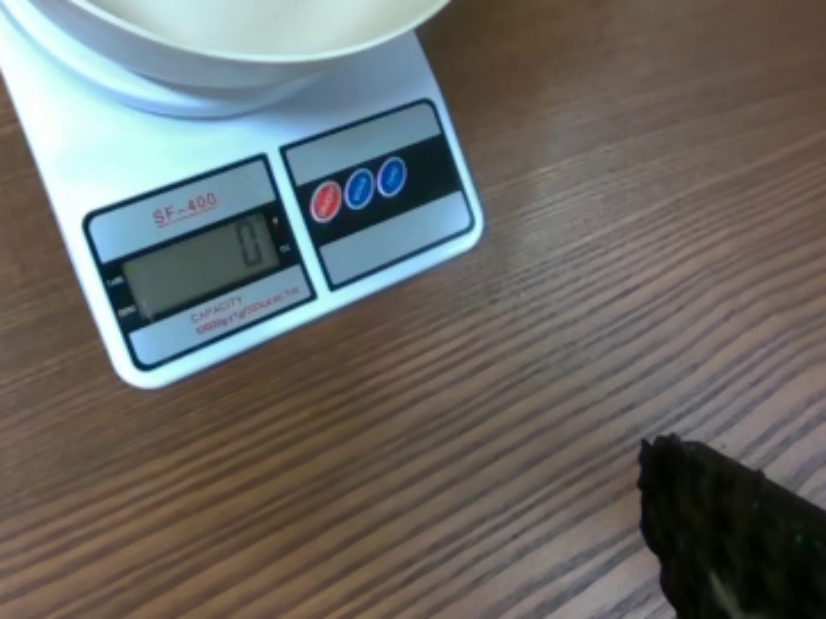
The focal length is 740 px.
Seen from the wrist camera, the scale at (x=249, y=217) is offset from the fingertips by 2.4 cm to the left.
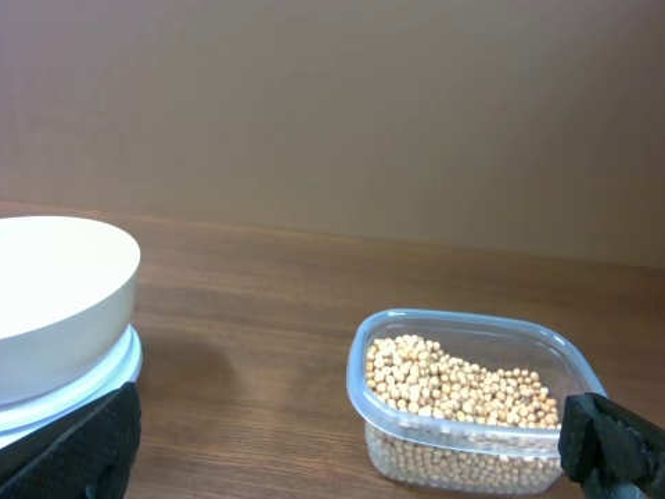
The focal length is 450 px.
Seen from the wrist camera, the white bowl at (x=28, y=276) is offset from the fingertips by 26.5 cm to the left.
